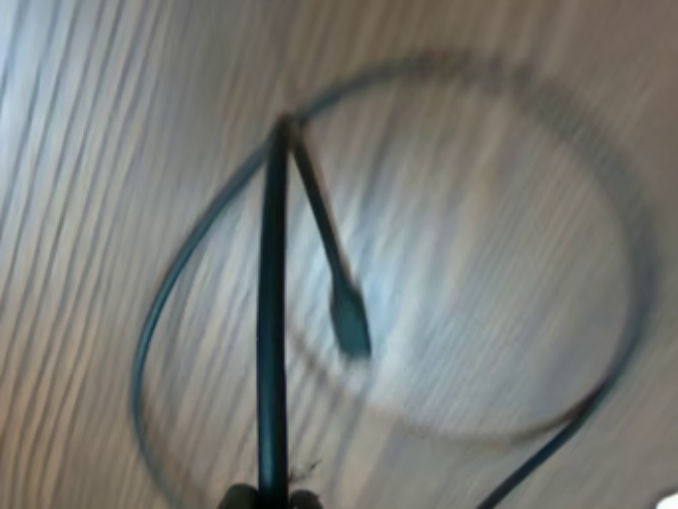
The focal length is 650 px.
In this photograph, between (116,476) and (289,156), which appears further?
(116,476)

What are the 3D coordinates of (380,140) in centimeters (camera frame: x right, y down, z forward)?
(1.3, -3.7, 21.7)

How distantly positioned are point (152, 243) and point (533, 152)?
0.133 metres

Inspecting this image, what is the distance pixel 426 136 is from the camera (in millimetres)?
218

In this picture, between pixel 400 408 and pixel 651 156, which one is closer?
pixel 651 156

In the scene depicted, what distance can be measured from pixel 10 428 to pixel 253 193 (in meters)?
0.139

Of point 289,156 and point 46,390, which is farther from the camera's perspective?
point 46,390

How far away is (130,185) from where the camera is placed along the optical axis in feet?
0.714

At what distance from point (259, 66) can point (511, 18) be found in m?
0.079

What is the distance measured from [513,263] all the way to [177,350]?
0.412ft

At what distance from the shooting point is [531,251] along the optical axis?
0.231m

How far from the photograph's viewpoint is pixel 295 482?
0.257 meters

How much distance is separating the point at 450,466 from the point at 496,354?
0.168ft

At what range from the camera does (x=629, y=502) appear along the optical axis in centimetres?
26.6

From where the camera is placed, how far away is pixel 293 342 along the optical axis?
0.782ft

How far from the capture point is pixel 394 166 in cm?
22.0

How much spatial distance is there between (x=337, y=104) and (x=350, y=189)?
0.029m

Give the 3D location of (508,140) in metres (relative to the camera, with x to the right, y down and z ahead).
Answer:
(0.055, -0.037, 0.219)

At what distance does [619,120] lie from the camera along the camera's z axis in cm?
21.9

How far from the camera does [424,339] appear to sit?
0.787ft

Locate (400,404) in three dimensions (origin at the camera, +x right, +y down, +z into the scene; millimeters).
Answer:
(23, 58, 248)
